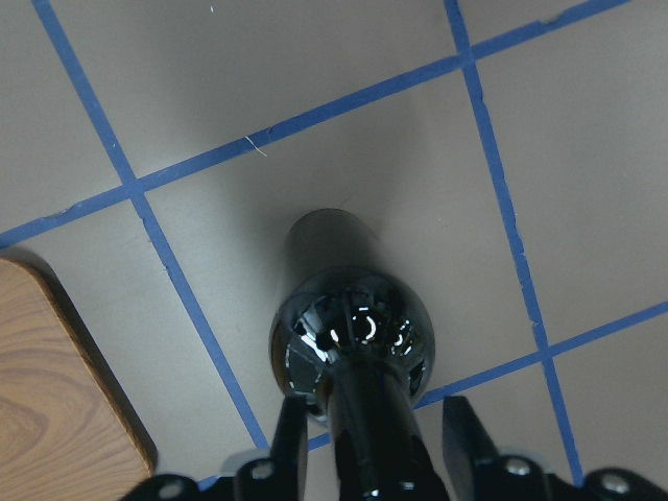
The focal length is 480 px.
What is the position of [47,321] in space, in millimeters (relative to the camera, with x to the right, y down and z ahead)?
(-208, 50, 347)

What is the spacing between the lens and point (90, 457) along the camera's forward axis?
1.247 feet

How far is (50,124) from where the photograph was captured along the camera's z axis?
313 mm

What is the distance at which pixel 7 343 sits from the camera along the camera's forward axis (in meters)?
0.349

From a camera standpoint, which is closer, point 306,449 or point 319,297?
point 306,449

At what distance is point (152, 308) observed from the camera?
354mm

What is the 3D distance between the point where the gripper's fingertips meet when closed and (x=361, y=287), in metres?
0.052

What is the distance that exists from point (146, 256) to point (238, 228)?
0.223 feet

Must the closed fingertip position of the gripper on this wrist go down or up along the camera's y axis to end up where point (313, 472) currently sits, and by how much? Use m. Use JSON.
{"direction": "down", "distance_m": 0.127}

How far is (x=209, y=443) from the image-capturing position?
15.31 inches

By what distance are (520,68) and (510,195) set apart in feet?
0.287

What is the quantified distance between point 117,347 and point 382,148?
242 mm

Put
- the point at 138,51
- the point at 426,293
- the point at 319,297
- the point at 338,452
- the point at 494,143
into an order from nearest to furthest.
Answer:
the point at 338,452, the point at 319,297, the point at 138,51, the point at 494,143, the point at 426,293

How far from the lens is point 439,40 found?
32.0 cm

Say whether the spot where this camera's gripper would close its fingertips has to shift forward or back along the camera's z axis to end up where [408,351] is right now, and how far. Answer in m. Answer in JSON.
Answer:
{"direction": "forward", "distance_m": 0.022}

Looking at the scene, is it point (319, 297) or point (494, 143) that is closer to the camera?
point (319, 297)

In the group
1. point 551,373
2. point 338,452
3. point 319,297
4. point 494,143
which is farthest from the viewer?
point 551,373

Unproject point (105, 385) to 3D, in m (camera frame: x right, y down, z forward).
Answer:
(-0.175, 0.101, 0.366)

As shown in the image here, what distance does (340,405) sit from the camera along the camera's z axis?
151mm

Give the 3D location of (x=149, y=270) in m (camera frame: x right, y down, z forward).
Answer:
(-0.134, 0.013, 0.346)

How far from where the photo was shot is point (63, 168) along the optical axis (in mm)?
322

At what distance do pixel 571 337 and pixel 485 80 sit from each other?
0.706 ft

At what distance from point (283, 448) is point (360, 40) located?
10.65 inches

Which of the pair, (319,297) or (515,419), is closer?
(319,297)

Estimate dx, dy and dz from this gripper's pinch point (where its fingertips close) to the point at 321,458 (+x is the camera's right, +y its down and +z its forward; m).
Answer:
(-0.025, 0.114, 0.242)

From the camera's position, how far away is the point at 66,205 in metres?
0.328

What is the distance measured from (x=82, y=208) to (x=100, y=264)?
4.1 cm
